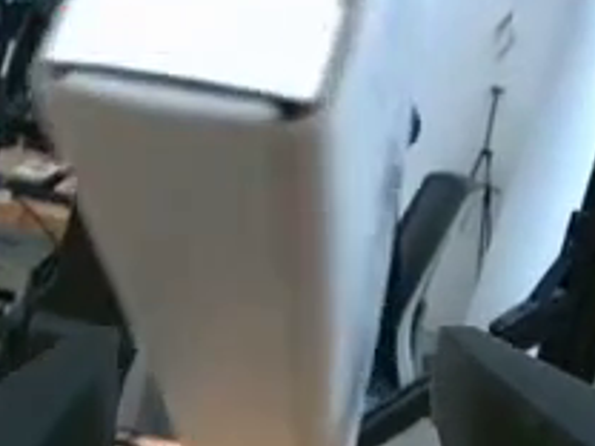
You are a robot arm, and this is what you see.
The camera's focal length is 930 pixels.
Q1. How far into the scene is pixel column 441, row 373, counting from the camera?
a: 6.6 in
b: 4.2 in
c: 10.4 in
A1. b: 4.2 in

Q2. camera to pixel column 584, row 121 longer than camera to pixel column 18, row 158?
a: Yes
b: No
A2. a: Yes

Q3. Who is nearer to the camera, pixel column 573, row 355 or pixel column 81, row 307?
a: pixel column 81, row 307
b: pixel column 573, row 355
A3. a: pixel column 81, row 307

